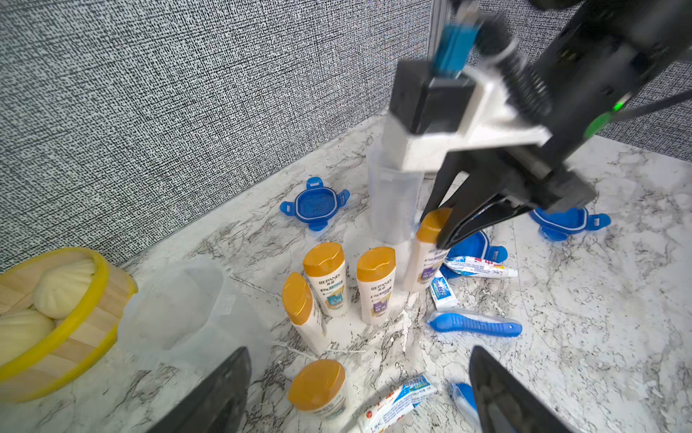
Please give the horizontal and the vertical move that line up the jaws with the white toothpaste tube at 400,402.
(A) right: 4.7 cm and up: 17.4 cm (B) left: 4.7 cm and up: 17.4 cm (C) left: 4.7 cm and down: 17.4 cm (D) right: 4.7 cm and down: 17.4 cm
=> (D) right: 4.7 cm and down: 17.4 cm
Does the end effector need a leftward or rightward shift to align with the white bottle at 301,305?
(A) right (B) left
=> (B) left
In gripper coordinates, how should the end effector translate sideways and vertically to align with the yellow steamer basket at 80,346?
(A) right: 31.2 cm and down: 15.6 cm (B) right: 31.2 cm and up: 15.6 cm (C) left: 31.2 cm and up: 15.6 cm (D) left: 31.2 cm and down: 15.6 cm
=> (D) left: 31.2 cm and down: 15.6 cm
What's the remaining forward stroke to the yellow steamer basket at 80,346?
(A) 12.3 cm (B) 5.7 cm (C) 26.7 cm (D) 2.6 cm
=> (A) 12.3 cm
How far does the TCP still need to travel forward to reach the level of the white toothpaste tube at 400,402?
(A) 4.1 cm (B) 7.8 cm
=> (B) 7.8 cm
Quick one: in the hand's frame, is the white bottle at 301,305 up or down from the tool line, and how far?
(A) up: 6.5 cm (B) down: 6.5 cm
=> (B) down: 6.5 cm
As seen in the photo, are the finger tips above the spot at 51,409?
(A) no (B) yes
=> (B) yes
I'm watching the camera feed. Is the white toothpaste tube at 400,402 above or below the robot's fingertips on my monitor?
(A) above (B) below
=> (B) below
